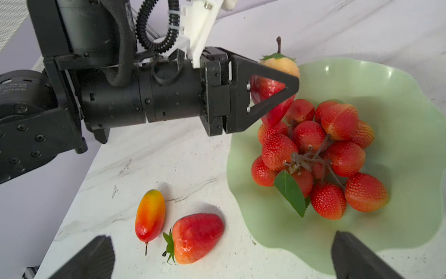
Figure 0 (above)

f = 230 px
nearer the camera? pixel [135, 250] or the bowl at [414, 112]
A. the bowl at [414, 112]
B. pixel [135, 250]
A
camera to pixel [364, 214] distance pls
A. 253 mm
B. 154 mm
A
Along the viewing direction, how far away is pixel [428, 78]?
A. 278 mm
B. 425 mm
A
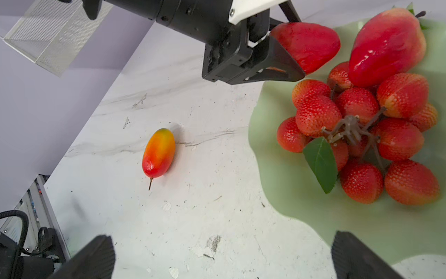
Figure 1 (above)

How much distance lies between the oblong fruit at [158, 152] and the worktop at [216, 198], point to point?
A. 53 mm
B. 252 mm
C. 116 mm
C
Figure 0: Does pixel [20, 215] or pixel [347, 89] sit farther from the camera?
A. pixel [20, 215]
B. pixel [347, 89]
A
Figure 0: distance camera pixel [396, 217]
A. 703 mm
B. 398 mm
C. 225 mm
C
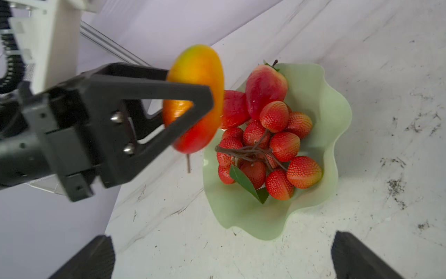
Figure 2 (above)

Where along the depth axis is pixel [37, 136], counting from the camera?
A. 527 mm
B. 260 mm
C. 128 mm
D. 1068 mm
C
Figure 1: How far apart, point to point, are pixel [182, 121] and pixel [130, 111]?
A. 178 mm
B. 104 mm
A
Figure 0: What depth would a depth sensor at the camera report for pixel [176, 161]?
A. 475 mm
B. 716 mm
A
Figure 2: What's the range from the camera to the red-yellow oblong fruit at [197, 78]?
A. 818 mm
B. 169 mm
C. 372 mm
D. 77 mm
B
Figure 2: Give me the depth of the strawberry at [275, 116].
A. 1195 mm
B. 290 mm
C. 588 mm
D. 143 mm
B
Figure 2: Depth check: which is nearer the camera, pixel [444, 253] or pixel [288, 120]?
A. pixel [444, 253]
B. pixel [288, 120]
A
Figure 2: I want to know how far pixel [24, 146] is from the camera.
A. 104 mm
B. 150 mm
B
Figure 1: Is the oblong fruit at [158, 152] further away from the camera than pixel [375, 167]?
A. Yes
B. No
A
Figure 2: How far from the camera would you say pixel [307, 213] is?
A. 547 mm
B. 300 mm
B
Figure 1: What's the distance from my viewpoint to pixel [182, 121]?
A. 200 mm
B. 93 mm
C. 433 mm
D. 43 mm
C
